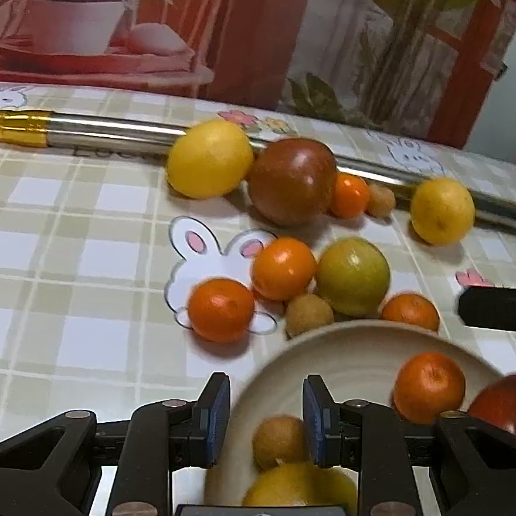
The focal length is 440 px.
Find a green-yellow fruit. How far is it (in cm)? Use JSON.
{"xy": [353, 275], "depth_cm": 24.3}
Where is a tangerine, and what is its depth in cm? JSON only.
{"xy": [429, 386], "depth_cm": 19.7}
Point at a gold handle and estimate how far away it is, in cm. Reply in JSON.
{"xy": [8, 128], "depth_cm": 29.3}
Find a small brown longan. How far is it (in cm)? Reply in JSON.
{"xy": [279, 441], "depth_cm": 16.4}
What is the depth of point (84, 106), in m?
0.38
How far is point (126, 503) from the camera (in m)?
0.06
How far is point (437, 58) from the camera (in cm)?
62.7
